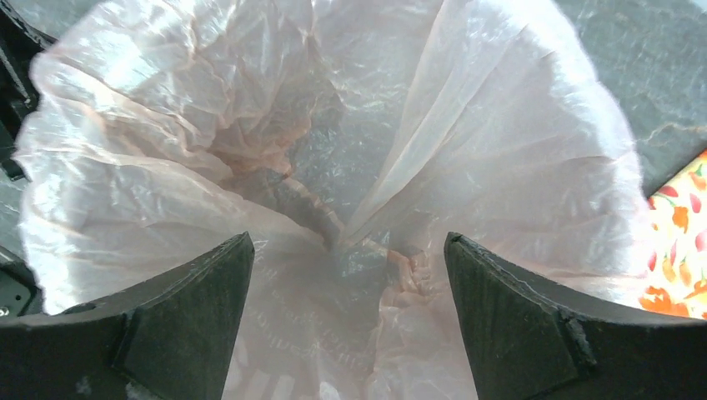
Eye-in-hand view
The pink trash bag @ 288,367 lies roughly 125mm from the fingertips.
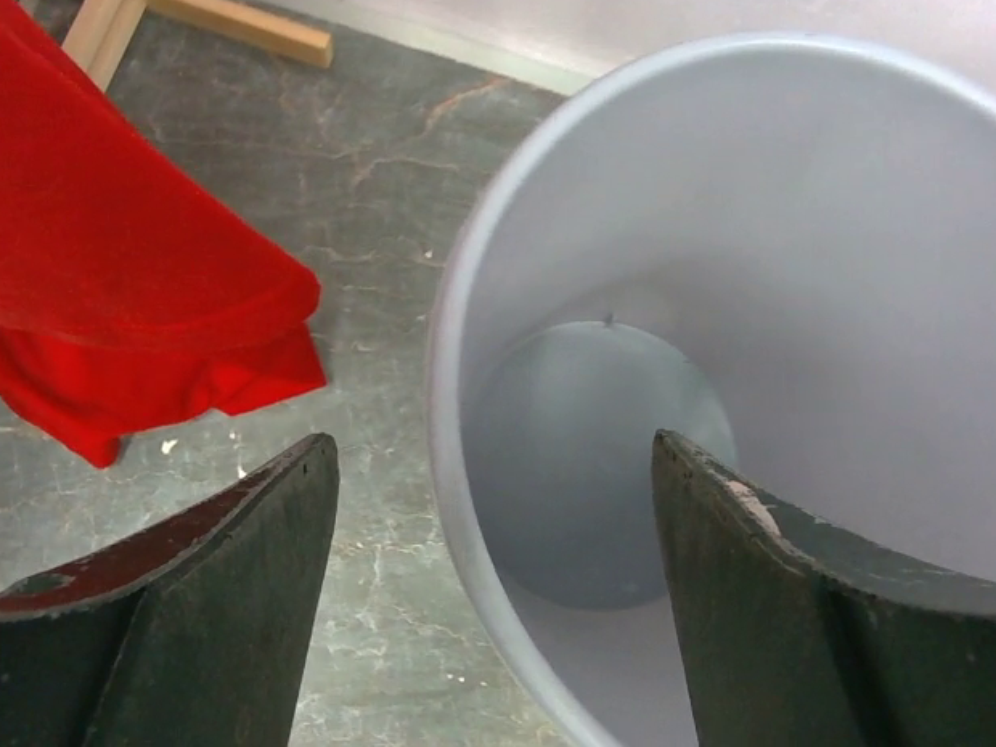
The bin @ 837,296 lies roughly 232mm from the fingertips.
